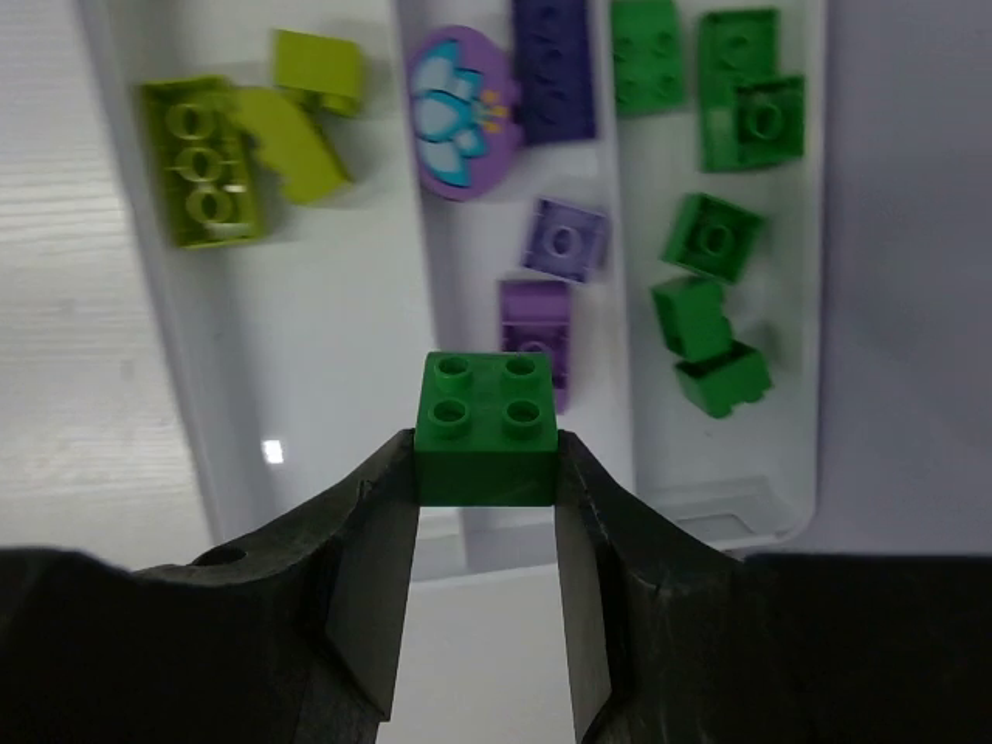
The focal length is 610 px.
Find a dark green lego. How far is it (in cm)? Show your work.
Position in the image: (484, 409)
Endpoints: (416, 429), (557, 429)
Apparent size = 557 − 416 = 141 px
Physical size ≈ 3.3 cm
Depth = focal length × physical size / apparent size = 610 × 3.3 / 141 = 14.3 cm
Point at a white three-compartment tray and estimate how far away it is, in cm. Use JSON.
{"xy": [310, 388], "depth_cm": 28.5}
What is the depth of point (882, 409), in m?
0.227
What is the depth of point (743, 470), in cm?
31.2
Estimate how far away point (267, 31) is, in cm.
24.7
